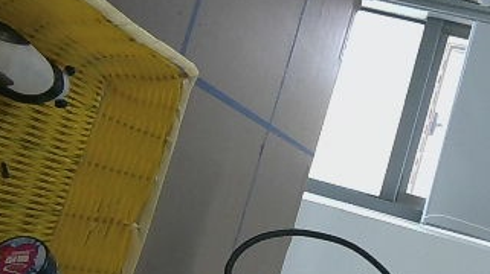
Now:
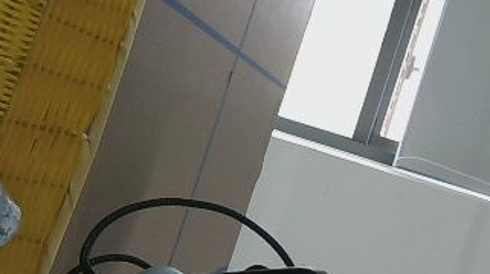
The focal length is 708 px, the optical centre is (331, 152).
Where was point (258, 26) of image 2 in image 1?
[287, 100]
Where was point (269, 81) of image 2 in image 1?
[298, 150]
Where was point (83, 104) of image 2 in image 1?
[133, 195]
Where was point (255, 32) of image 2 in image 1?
[284, 106]
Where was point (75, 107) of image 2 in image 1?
[126, 198]
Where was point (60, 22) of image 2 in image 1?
[112, 120]
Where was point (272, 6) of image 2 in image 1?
[299, 80]
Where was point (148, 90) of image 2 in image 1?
[188, 171]
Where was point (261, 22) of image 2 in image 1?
[289, 95]
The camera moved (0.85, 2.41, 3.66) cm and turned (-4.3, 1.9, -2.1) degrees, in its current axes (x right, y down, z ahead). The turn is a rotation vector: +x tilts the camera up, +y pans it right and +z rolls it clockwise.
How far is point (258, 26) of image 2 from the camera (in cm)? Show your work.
Match in image 1: (287, 100)
Lens distortion: small
Without the rotation = (287, 100) rotated by (4.3, -1.9, 2.1) degrees = (266, 44)
Shift in y = 44 - 26 = 18 px
Pixels from centre = 44 - 152 = -108 px
Depth = (focal length · move down - pixels from centre · move ahead) / shift = (708 · 2.41 - (-108) · 3.66) / 18 = (1706.28 - (-395.28)) / 18 = 2101.56 / 18 = 116.8 cm
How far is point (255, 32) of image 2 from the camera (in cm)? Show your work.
Match in image 1: (284, 106)
Lens distortion: small
Without the rotation = (284, 106) rotated by (4.3, -1.9, 2.1) degrees = (263, 50)
Shift in y = 50 - 32 = 18 px
Pixels from centre = 50 - 152 = -102 px
Depth = (focal length · move down - pixels from centre · move ahead) / shift = (708 · 2.41 - (-102) · 3.66) / 18 = (1706.28 - (-373.32)) / 18 = 2079.6 / 18 = 115.5 cm
